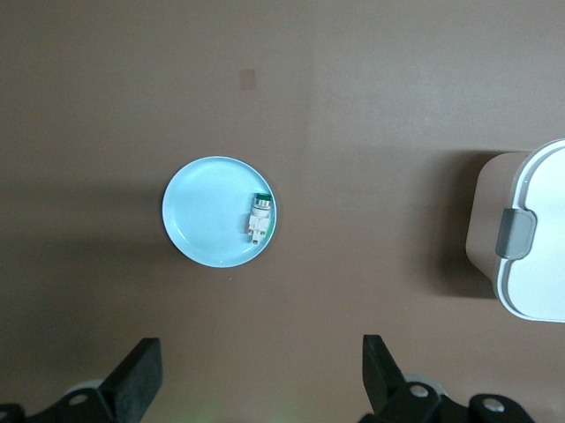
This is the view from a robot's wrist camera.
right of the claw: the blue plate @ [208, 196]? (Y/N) N
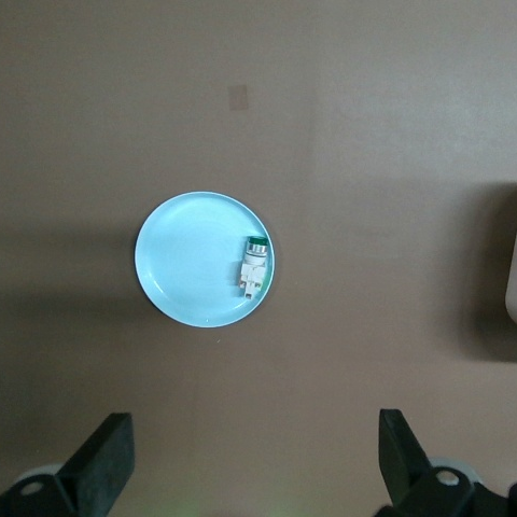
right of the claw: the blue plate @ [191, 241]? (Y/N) N
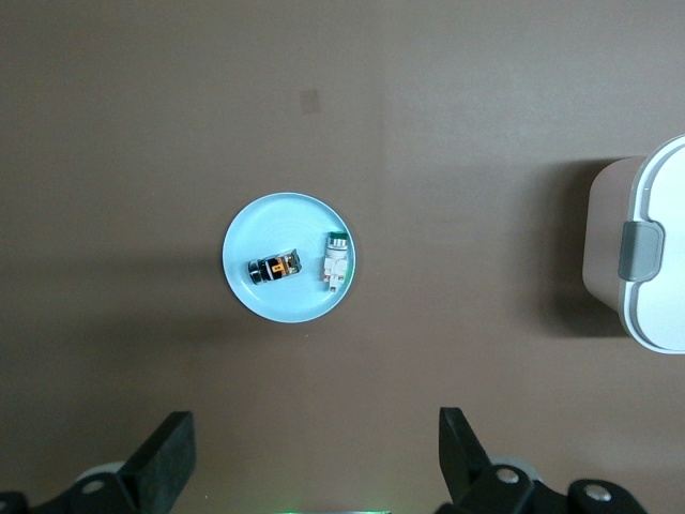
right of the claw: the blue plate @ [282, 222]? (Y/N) N
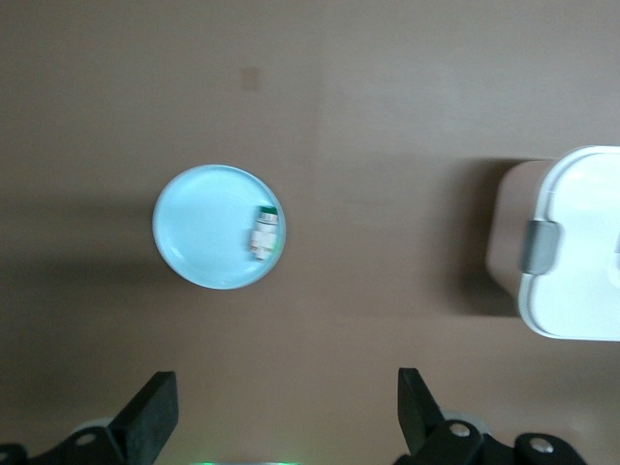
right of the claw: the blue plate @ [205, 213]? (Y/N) N
